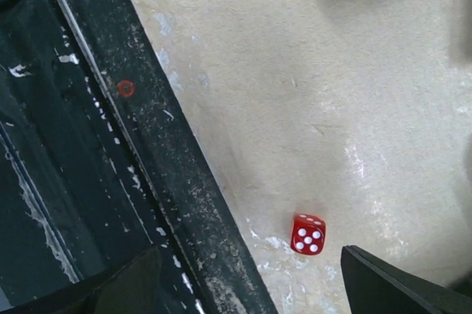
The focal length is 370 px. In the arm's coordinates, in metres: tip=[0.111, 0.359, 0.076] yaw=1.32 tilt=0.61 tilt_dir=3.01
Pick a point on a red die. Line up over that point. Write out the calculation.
Red die: pixel (308, 226)
Going straight down, the gripper lands at: (260, 205)
Error right in the image ~ 0.027 m
Error up in the image ~ -0.006 m
Image right, in the arm's axes = (cos(yaw), sin(yaw)) = (cos(1.32), sin(1.32)) = (0.248, 0.969)
Image up, in the arm's axes = (-sin(yaw), cos(yaw)) = (-0.969, 0.248)
Move = error right * image right + error up * image up = 0.027 * (0.248, 0.969) + (-0.006) * (-0.969, 0.248) = (0.013, 0.025) m
Goal = tip + move = (0.111, 0.359) + (0.013, 0.025) = (0.124, 0.384) m
Length of the move = sqrt(0.013**2 + 0.025**2) = 0.028 m
Lined up before moving (within 0.02 m)? 0.028 >= 0.02, so no
